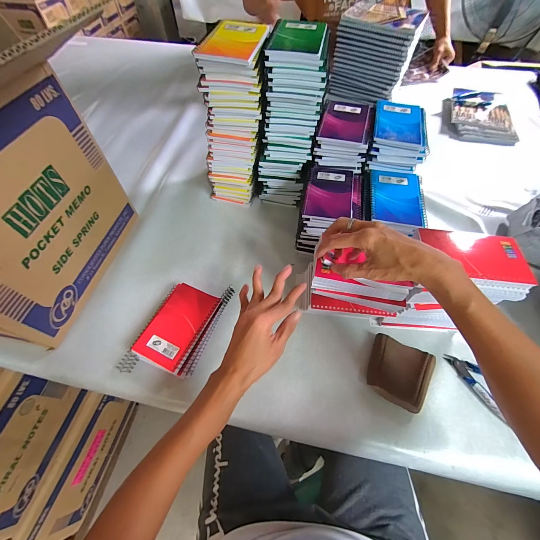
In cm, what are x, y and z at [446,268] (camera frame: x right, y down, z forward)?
(18.3, -0.2, 26.6)

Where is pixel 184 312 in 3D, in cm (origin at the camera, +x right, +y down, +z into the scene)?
(-14.0, 7.0, 41.9)

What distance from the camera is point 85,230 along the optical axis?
0.435 m

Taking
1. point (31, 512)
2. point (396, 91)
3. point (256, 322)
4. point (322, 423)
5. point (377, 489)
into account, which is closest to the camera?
point (256, 322)

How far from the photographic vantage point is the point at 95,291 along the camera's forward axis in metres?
0.465

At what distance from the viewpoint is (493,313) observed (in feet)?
0.833

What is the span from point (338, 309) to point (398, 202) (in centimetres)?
21.6

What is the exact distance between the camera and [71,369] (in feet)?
1.312

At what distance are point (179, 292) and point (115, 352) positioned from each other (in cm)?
13.3

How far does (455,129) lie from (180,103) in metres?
0.855

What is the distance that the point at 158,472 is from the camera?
0.870 ft

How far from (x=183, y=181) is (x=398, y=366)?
1.961 feet

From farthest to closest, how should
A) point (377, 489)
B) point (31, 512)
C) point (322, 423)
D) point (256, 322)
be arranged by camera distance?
1. point (31, 512)
2. point (377, 489)
3. point (322, 423)
4. point (256, 322)

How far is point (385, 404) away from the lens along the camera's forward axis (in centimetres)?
37.3

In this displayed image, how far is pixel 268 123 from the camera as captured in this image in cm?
44.8

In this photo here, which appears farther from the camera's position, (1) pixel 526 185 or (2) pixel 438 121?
(2) pixel 438 121

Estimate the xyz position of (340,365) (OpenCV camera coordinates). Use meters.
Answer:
(0.111, 0.151, 0.404)

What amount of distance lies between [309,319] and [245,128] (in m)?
0.360

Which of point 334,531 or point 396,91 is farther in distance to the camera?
point 396,91

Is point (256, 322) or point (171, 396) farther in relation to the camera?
point (171, 396)

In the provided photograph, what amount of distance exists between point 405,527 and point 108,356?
536 mm

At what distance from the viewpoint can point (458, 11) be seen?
1478 mm

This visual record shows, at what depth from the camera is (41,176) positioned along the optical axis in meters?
0.346
